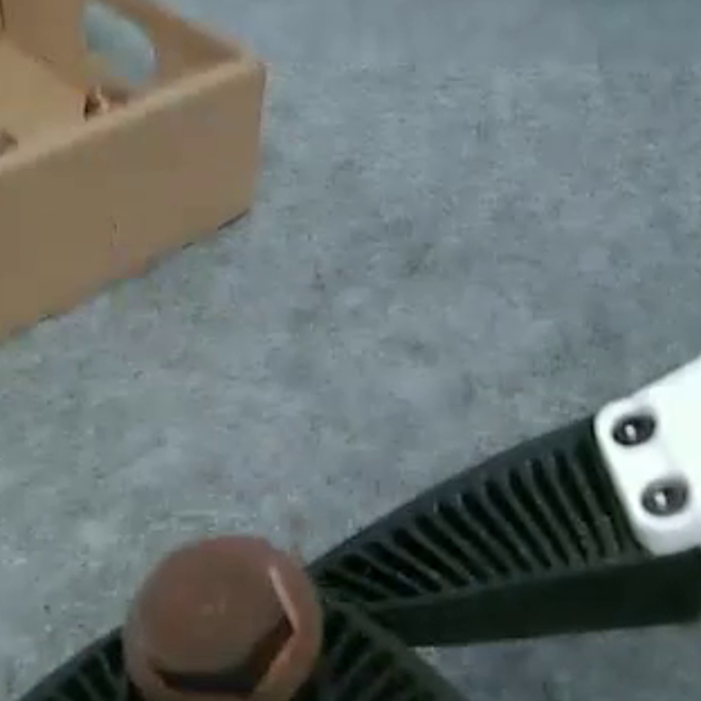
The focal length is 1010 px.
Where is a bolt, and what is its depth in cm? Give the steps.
Location: (221, 621)
Edge pixels: (124, 636), (322, 636)
Size in pixels = 322 - 124 = 198 px
Real size ≈ 2.3 cm
Depth = focal length × real size / size in pixels = 1010 × 2.3 / 198 = 11.7 cm
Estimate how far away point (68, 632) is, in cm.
27.4
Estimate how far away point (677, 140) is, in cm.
43.4
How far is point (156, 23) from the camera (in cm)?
42.2
